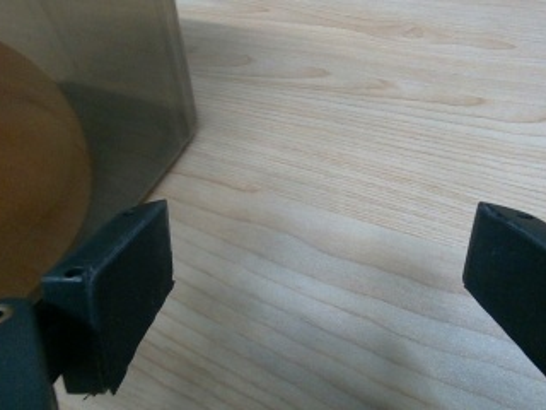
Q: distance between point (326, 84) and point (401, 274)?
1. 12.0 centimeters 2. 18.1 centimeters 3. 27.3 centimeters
1
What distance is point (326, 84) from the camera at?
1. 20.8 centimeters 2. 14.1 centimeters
1
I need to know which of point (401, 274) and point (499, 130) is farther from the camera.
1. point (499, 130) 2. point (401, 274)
1
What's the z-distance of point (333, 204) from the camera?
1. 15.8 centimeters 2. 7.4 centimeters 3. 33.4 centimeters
1
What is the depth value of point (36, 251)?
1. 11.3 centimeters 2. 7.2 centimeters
1
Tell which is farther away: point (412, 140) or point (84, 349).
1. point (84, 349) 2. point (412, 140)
2
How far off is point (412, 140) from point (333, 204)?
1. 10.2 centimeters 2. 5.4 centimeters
2
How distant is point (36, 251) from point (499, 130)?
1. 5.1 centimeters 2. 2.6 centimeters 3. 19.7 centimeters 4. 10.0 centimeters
3
